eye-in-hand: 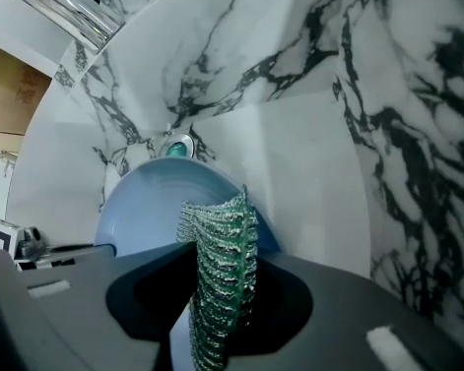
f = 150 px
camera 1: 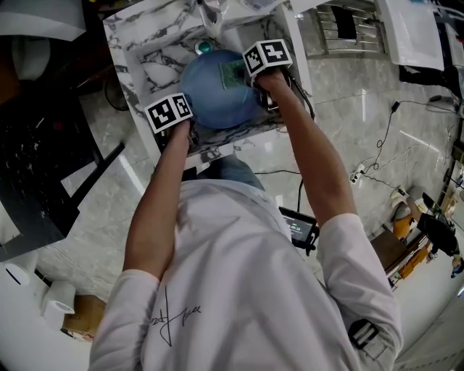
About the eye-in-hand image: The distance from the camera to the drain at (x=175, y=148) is 18.3 cm.
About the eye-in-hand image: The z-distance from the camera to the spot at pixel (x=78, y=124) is 14.2 cm.
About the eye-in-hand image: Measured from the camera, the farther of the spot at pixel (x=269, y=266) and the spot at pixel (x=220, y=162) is the spot at pixel (x=220, y=162).
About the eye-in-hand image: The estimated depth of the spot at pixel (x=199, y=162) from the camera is 11.9 cm.
